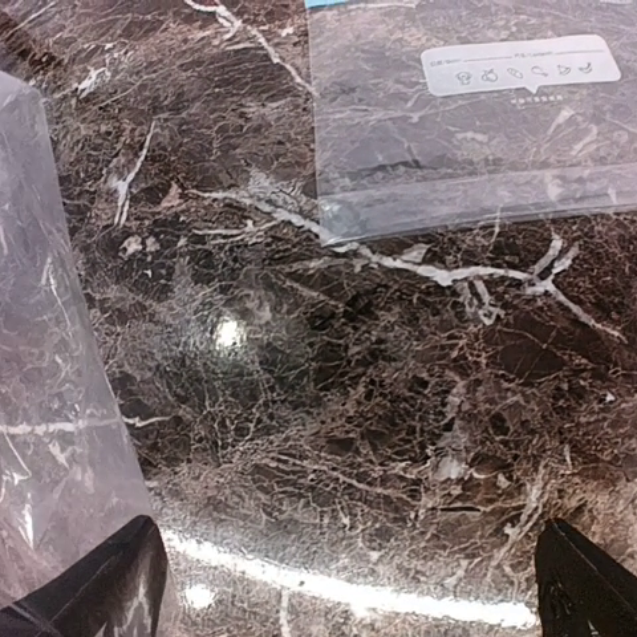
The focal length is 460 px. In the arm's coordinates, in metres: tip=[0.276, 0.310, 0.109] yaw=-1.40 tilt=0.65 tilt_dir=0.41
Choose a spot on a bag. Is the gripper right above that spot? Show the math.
Bag: pixel (465, 112)
Going straight down, the gripper lands at: (391, 480)
Gap right in the picture ≈ 0.042 m
Gap up in the picture ≈ 0.175 m
Picture right, in the arm's axes = (cos(yaw), sin(yaw)) = (cos(-1.40), sin(-1.40)) = (0.170, -0.985)
Picture up, in the arm's axes = (-sin(yaw), cos(yaw)) = (0.985, 0.170)
Move = gap right * picture right + gap up * picture up = 0.042 * (0.170, -0.985) + 0.175 * (0.985, 0.170) = (0.180, -0.012) m
Goal = tip + move = (0.276, 0.310) + (0.180, -0.012) = (0.456, 0.298) m
Distance to move = sqrt(0.180^2 + (-0.012)^2) = 0.180 m
Lined up (within 0.02 m)? 0.180 >= 0.02, so no
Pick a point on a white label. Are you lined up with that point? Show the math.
White label: pixel (459, 69)
Going straight down, the gripper lands at: (391, 480)
Gap right in the picture ≈ 0.043 m
Gap up in the picture ≈ 0.204 m
Picture right, in the arm's axes = (cos(yaw), sin(yaw)) = (cos(-1.40), sin(-1.40)) = (0.170, -0.985)
Picture up, in the arm's axes = (-sin(yaw), cos(yaw)) = (0.985, 0.170)
Move = gap right * picture right + gap up * picture up = 0.043 * (0.170, -0.985) + 0.204 * (0.985, 0.170) = (0.208, -0.008) m
Goal = tip + move = (0.276, 0.310) + (0.208, -0.008) = (0.484, 0.302) m
Distance to move = sqrt(0.208^2 + (-0.008)^2) = 0.208 m
Lined up (within 0.02 m)? 0.208 >= 0.02, so no
